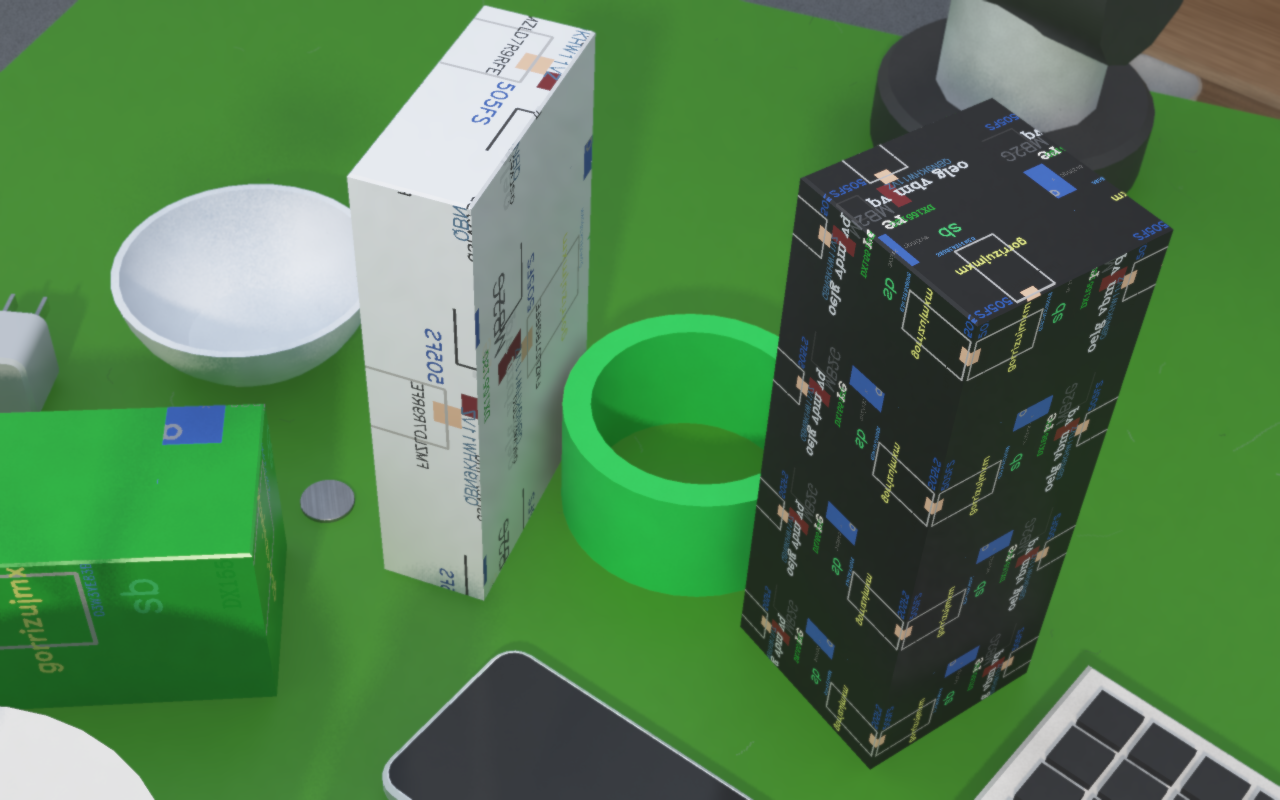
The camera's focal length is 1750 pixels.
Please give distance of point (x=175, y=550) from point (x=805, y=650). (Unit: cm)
20.3
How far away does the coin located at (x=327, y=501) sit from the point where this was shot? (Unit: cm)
63.8
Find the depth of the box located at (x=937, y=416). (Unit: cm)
45.9
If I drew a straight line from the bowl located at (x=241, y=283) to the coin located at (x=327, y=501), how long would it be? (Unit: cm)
12.4
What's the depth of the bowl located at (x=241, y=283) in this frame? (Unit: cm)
71.5
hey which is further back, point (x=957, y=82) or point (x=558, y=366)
point (x=957, y=82)
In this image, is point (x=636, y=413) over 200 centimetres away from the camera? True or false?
False
